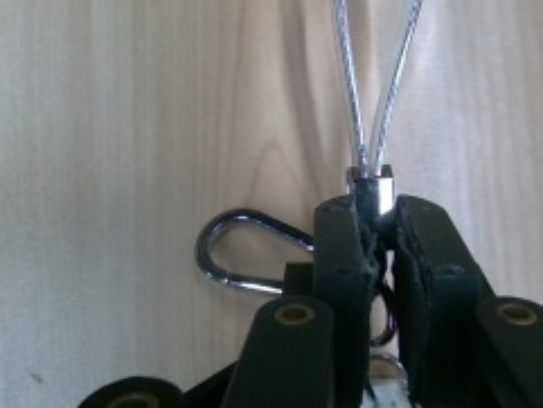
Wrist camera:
[request] Depth reading at the spot at pixel [206, 224]?
[reply] 5.3 in
[request] What's the distance to the spot at pixel [366, 86] from the camera position?
[reply] 5.3 in
[request] What's the camera's distance to the spot at pixel [50, 57]?
[reply] 5.6 in
[request] Please compute the straight-line distance between the spot at pixel [366, 86] and the spot at pixel [25, 217].
[reply] 3.8 in
